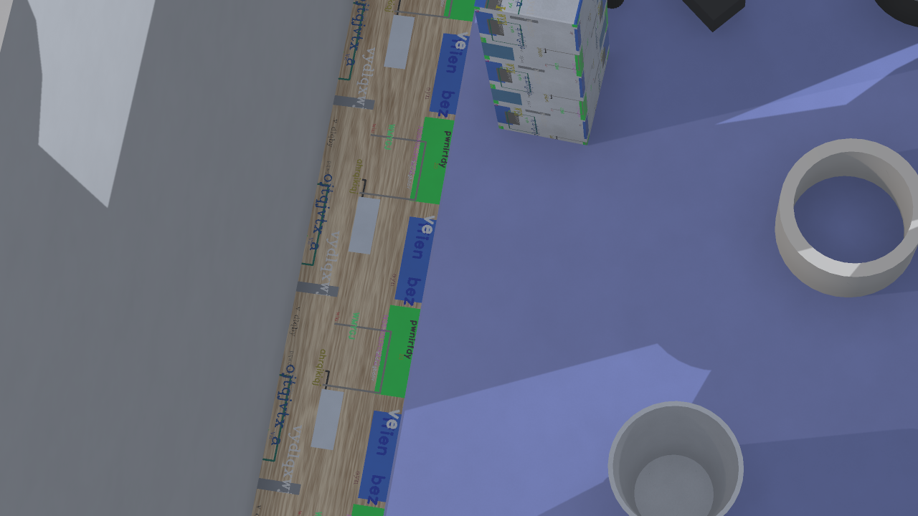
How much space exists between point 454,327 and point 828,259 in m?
0.25

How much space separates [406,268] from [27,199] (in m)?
0.91

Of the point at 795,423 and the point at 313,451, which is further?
the point at 313,451

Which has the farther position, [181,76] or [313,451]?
[313,451]

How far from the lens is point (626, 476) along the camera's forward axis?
124.3cm

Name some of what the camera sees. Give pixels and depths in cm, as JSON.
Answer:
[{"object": "cup", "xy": [675, 462], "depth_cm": 127.9}]

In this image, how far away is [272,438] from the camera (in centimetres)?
218.3

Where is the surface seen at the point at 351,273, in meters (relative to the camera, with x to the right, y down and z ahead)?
(-0.121, 0.017, 2.231)

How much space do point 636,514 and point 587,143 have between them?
27.8 centimetres

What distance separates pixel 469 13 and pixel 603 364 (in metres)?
1.07

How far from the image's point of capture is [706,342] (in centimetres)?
130.5

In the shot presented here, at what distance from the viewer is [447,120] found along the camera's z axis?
2.27 m

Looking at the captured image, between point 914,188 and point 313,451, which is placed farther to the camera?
point 313,451

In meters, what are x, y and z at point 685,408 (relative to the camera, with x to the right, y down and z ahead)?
(0.138, 0.092, 1.202)

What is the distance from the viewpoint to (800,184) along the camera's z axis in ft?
4.24

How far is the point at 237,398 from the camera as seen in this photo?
202.2 cm

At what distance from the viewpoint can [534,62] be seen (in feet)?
4.04

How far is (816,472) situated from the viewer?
1.27m
